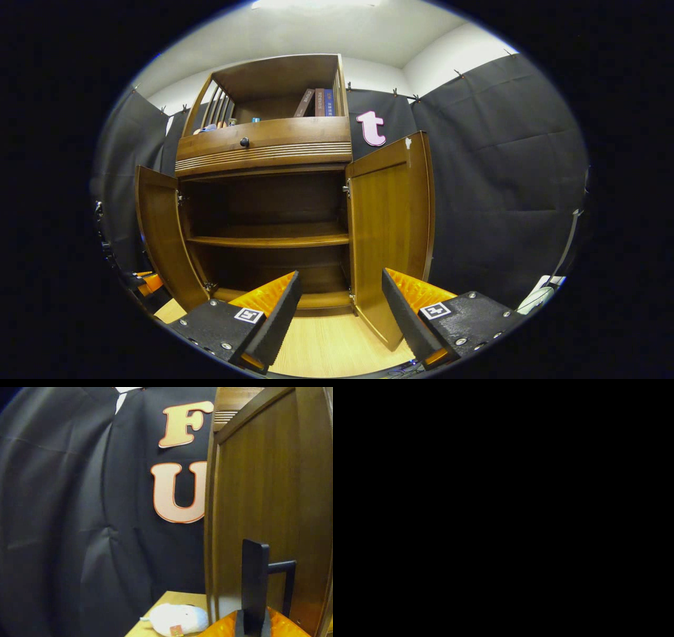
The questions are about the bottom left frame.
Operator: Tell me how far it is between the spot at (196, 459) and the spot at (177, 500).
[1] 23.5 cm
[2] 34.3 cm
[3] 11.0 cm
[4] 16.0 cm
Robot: 1
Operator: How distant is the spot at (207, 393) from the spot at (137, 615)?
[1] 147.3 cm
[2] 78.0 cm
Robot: 1
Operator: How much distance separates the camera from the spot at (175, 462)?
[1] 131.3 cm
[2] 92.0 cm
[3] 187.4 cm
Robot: 2
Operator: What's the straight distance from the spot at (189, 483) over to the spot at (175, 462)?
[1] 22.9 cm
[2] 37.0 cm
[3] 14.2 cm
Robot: 3
